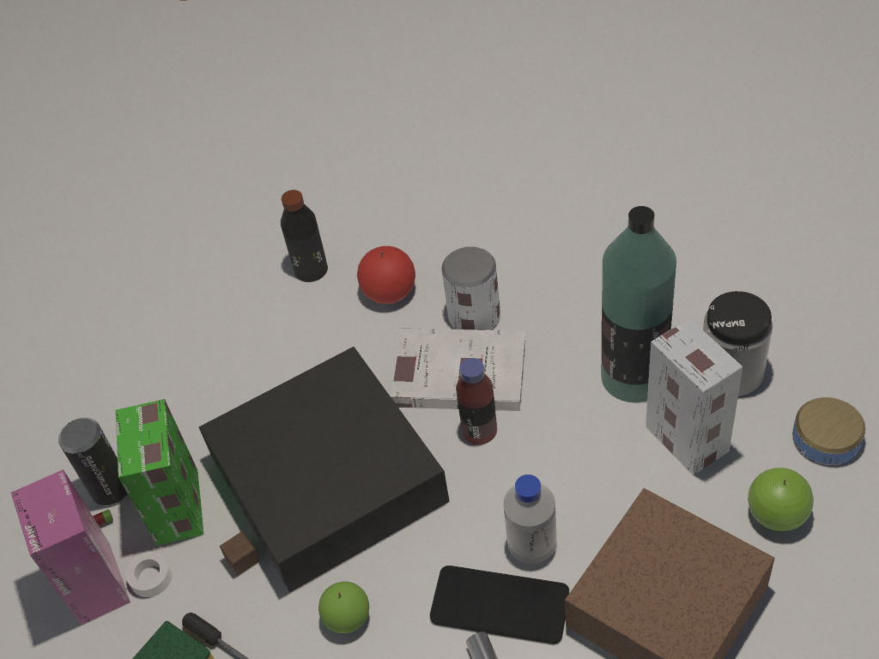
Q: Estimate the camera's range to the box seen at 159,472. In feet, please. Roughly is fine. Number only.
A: 5
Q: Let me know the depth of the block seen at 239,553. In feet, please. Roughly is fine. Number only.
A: 5
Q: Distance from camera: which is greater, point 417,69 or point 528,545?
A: point 417,69
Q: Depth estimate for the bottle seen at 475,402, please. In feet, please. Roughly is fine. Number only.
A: 5
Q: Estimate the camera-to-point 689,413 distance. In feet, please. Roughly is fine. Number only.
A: 5
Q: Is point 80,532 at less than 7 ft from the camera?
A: Yes.
